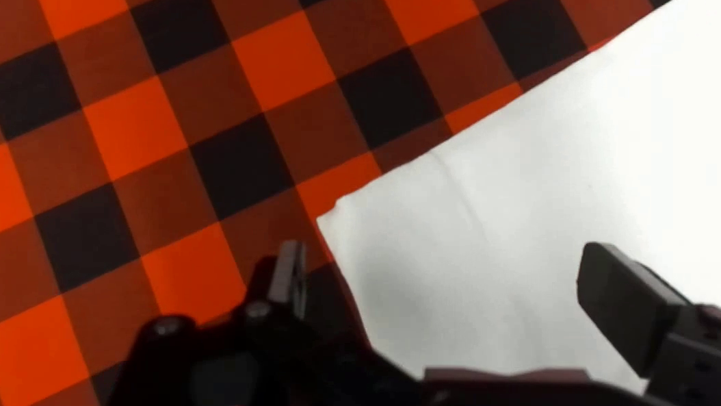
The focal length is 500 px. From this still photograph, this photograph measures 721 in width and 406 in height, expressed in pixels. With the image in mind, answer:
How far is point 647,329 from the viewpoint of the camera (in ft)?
0.426

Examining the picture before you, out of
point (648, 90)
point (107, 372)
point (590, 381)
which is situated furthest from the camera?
point (648, 90)

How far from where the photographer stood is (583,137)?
0.828ft

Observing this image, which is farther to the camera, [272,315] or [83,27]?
[83,27]

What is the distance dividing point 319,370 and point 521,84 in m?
0.211

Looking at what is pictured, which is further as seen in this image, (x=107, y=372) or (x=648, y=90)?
(x=648, y=90)

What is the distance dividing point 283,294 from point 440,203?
140mm

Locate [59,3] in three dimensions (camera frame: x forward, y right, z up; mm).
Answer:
(263, -161, 107)

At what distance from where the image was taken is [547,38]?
0.262 metres

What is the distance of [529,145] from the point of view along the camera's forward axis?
9.93 inches

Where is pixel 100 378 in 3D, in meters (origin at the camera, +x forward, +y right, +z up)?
(0.235, -0.123, -0.083)

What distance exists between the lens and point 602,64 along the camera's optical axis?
25.8cm

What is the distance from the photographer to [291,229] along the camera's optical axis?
246 millimetres

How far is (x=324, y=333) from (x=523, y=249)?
0.341 ft

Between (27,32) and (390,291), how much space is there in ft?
0.766

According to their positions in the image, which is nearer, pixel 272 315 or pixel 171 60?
pixel 272 315

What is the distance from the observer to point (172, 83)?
0.843ft

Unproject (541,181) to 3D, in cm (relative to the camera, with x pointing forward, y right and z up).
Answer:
(25.0, 8.9, 1.1)

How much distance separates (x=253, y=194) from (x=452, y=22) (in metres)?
0.136

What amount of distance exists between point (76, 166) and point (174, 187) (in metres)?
0.051

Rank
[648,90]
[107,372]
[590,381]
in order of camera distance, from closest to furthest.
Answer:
[590,381], [107,372], [648,90]

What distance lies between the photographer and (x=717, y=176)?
0.822 ft

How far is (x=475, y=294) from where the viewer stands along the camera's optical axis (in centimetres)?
24.2
